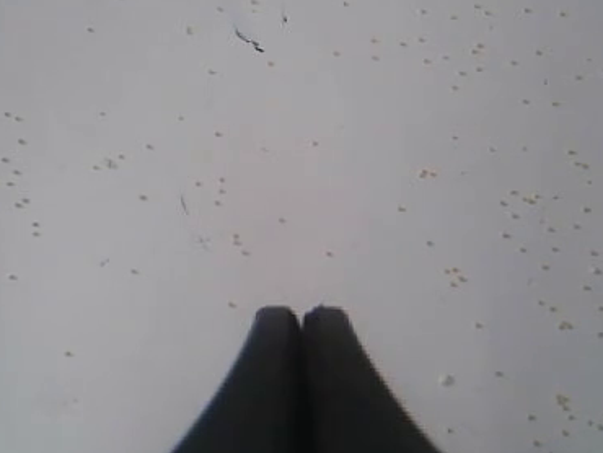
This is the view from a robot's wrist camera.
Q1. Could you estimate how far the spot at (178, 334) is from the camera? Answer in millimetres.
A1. 292 mm.

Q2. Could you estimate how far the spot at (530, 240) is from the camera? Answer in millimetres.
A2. 296 mm.

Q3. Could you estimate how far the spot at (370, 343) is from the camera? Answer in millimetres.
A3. 291 mm.

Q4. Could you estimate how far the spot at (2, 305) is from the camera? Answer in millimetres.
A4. 295 mm.

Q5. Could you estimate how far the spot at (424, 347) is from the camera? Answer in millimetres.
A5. 290 mm.

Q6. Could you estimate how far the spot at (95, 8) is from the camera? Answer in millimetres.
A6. 316 mm.

